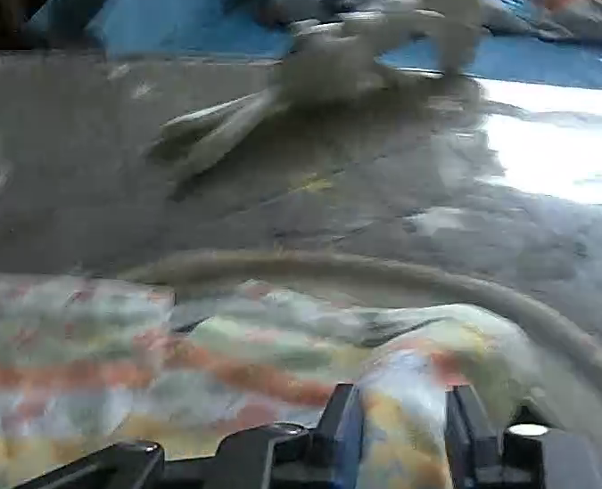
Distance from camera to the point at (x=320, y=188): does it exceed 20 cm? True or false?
True
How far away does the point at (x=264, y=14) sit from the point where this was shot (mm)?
Somewhere near 1432 mm.
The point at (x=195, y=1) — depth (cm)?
142.0 cm, roughly.
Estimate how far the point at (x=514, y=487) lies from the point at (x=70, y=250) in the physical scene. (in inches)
Roughly 11.0 in in a straight line.
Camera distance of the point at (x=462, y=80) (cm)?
That's 40.2 cm.
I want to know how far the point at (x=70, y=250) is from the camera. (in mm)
Estimated at 320 mm.
